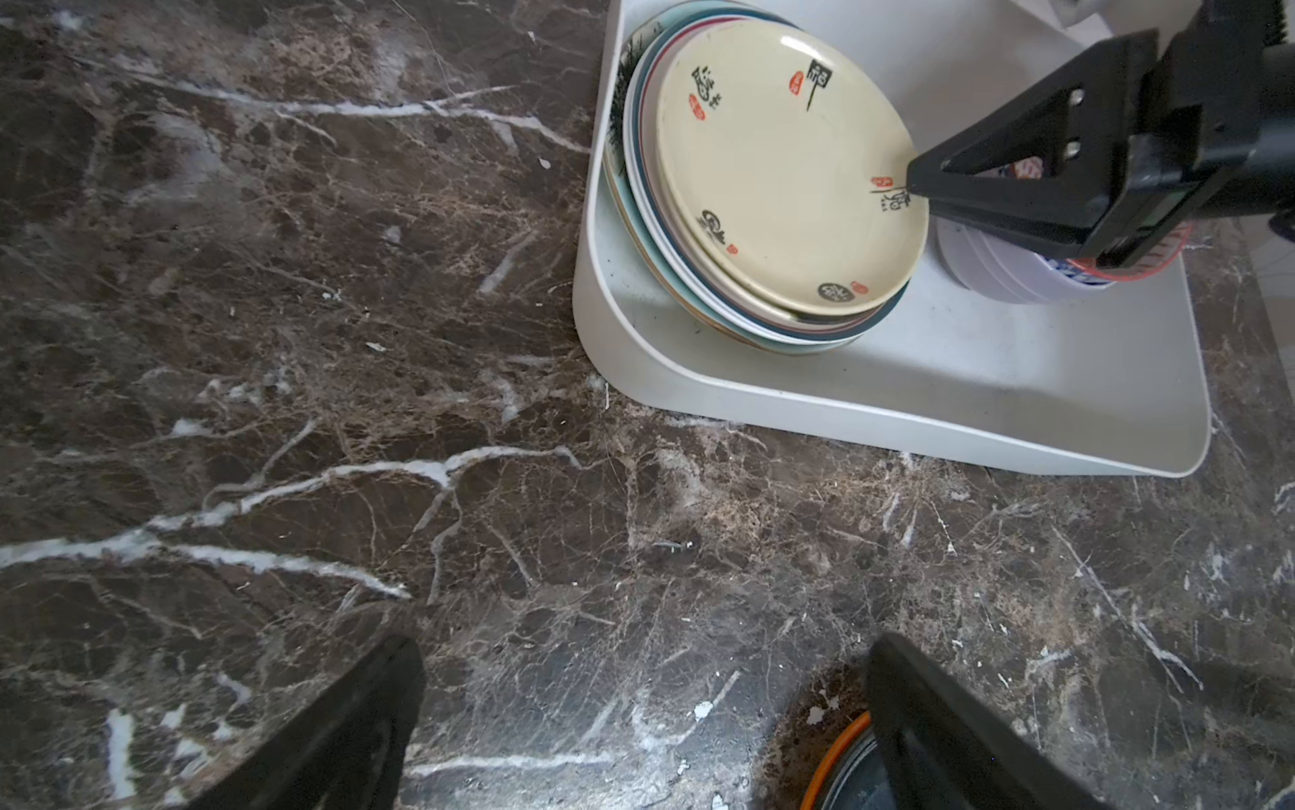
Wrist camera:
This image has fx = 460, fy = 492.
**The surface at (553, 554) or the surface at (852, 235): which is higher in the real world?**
The surface at (852, 235).

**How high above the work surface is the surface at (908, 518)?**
0.0 in.

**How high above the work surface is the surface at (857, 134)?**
1.8 in.

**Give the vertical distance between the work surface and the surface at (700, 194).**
1.6 in.

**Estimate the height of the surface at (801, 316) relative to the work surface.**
1.7 in.

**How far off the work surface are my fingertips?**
4.6 in.

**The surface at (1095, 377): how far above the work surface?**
1.2 in.

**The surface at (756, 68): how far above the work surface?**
1.7 in.

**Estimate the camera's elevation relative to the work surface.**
8.5 in.

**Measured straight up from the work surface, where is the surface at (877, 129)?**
2.0 in.

